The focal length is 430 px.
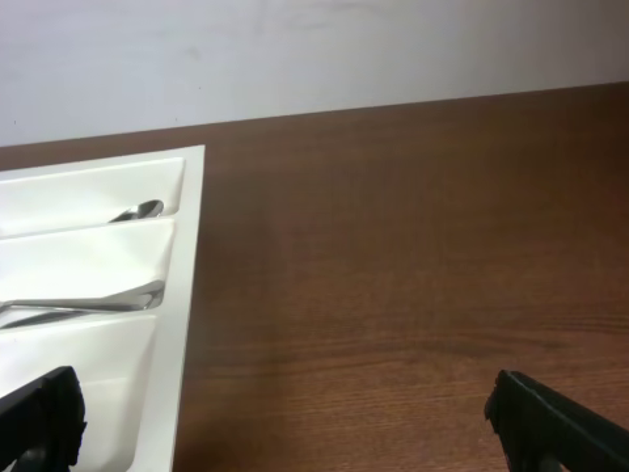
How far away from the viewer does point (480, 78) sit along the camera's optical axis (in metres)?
0.60

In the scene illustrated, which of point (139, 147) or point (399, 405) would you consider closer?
point (399, 405)

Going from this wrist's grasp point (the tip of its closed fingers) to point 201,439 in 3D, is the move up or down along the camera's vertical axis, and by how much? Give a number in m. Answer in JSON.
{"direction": "down", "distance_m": 0.083}

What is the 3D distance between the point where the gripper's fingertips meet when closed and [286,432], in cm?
16.9

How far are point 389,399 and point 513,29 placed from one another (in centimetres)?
52.7

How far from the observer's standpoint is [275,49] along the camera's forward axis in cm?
54.8

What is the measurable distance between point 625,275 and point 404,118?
32.4 centimetres

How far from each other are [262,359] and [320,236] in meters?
0.14

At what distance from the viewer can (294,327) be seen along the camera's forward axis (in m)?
0.30

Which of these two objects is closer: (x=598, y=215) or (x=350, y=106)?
(x=598, y=215)

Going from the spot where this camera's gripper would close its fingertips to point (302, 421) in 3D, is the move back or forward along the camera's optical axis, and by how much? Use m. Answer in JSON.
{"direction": "forward", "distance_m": 0.154}

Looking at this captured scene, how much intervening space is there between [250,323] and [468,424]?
153 mm

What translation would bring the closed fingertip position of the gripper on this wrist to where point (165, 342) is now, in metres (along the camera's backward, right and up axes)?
(-0.141, -0.078, -0.026)

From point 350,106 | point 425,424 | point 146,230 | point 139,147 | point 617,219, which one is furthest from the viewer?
point 350,106

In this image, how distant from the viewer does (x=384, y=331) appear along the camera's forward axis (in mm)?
298

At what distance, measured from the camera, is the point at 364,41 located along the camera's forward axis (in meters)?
0.56

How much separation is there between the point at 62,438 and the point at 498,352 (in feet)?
0.87

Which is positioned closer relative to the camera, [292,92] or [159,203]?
[159,203]

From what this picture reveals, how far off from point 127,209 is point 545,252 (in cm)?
38.7

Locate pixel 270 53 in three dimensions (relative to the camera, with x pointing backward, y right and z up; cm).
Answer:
(-55.0, -5.8, 23.9)

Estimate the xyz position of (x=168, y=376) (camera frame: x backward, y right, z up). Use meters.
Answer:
(-0.218, -0.077, -0.074)

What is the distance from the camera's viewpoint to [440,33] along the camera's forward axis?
22.12 inches

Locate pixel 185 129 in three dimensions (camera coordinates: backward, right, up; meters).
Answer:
(-0.586, -0.182, 0.150)

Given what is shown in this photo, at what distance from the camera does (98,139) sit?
1.891 ft

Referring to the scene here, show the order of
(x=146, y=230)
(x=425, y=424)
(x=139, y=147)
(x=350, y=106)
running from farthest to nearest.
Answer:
(x=350, y=106), (x=139, y=147), (x=146, y=230), (x=425, y=424)

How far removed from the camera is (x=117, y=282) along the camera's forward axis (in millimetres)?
346

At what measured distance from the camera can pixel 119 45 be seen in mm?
521
